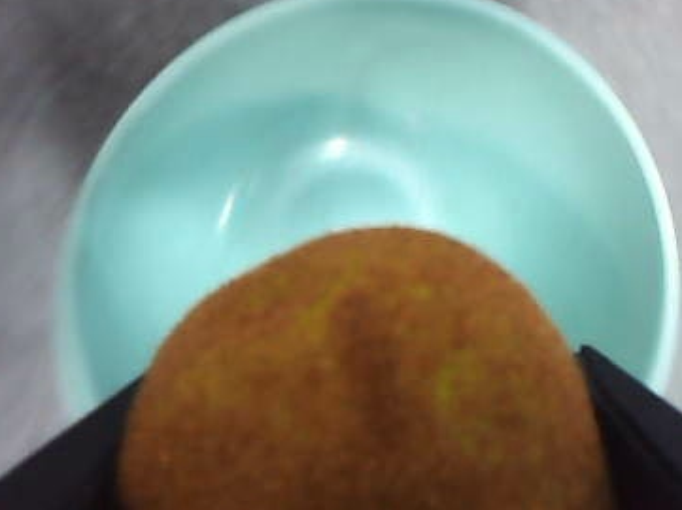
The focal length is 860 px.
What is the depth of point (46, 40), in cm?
20.9
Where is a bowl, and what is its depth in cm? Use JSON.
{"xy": [352, 102], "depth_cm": 20.5}
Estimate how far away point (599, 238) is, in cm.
19.0
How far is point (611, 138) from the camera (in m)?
0.181
